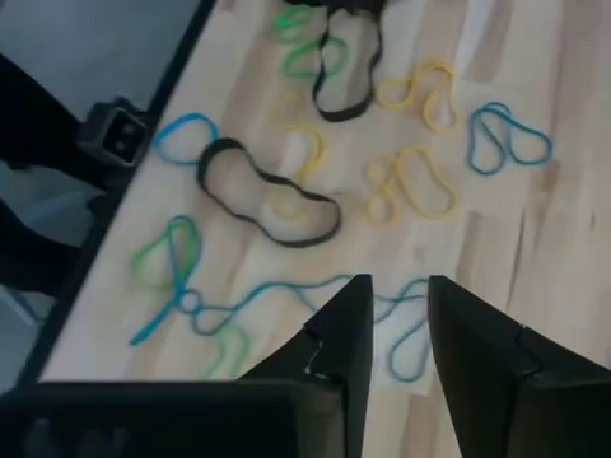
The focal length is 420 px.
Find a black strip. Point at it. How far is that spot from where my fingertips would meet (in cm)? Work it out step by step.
Where the fingertips would meet: pixel (409, 297), depth: about 10.9 cm
Black strip: pixel (225, 144), depth: about 39.8 cm
Ahead = object depth - fingertip depth = 39.8 - 10.9 = 28.9 cm
Right of the fingertips: about -14.8 cm
Down from the fingertips: about -9.7 cm
Distance = sqrt(ahead^2 + right^2 + down^2) = sqrt(28.9^2 + (-14.8)^2 + (-9.7)^2) = 33.9 cm
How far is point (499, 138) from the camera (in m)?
0.37
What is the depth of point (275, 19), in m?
0.44
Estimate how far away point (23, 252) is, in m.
1.00
